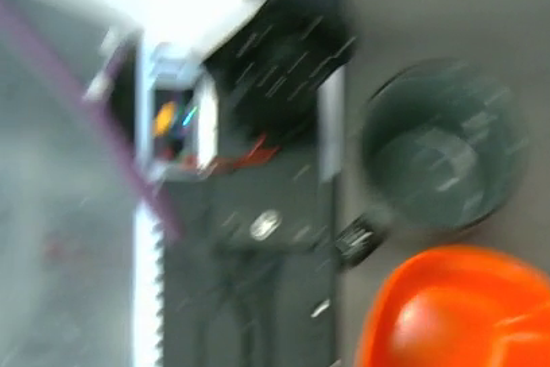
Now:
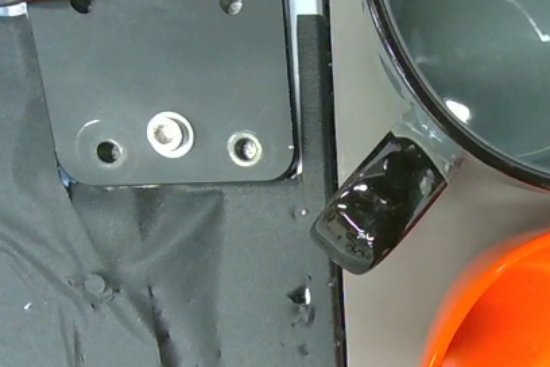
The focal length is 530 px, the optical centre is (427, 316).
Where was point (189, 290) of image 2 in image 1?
[264, 299]
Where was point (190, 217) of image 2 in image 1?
[269, 264]
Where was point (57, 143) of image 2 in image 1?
[215, 227]
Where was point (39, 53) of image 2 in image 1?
[215, 190]
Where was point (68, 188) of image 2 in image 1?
[215, 247]
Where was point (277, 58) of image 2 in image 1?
[317, 194]
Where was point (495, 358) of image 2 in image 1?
[419, 343]
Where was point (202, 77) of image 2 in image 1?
[284, 201]
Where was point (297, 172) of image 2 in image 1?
[322, 245]
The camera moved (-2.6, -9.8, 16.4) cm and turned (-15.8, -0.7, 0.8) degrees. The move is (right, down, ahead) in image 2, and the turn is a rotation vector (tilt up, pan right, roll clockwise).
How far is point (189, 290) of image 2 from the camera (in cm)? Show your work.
Same point in image 1: (264, 299)
Lens distortion: small
Without the rotation = (264, 299) rotated by (15.8, 0.7, -0.8) degrees = (262, 150)
Parallax in y = 150 - 290 = -140 px
Pixels from centre = 150 - 316 = -166 px
Depth = (focal length · move down - pixels from centre · move ahead) / parallax = (530 · (-9.8) - (-166) · 16.4) / (-140) = (-5194 - (-2722.4)) / (-140) = -2471.6 / (-140) = 17.7 cm
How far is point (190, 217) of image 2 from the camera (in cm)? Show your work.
Same point in image 1: (269, 264)
Lens distortion: small
Without the rotation = (269, 264) rotated by (15.8, 0.7, -0.8) degrees = (264, 111)
Parallax in y = 111 - 217 = -106 px
Pixels from centre = 111 - 316 = -205 px
Depth = (focal length · move down - pixels from centre · move ahead) / parallax = (530 · (-9.8) - (-205) · 16.4) / (-106) = (-5194 - (-3362)) / (-106) = -1832 / (-106) = 17.3 cm
